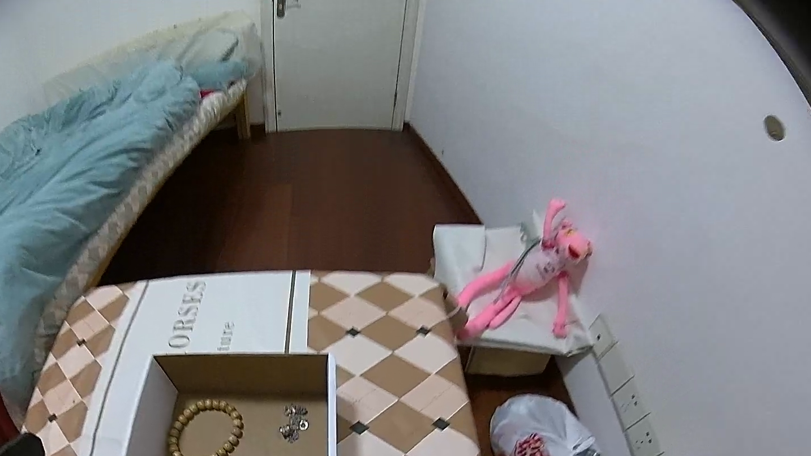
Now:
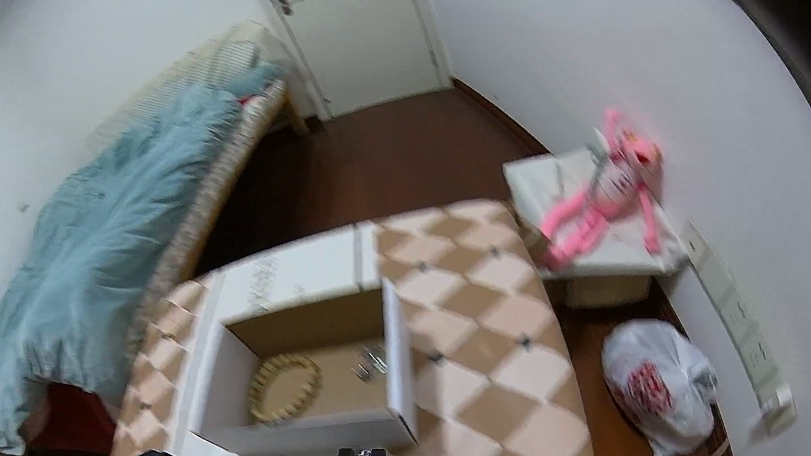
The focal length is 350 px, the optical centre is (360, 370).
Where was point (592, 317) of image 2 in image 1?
[486, 383]
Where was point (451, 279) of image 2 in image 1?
[379, 349]
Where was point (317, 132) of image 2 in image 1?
[258, 142]
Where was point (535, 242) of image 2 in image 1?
[454, 316]
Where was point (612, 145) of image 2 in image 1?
[546, 233]
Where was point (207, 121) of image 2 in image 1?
[165, 107]
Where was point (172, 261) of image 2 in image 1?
[94, 253]
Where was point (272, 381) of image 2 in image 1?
[193, 421]
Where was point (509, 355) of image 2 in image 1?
[425, 434]
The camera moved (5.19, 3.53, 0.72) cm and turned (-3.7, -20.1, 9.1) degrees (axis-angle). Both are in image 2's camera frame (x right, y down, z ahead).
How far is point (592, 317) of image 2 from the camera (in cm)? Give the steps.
Same point in image 1: (486, 383)
Lens distortion: too large to triangulate
Depth by eye ≈ 70.8 cm
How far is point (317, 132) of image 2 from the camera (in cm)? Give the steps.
Same point in image 1: (258, 142)
Lens distortion: too large to triangulate
Depth by eye ≈ 183.9 cm
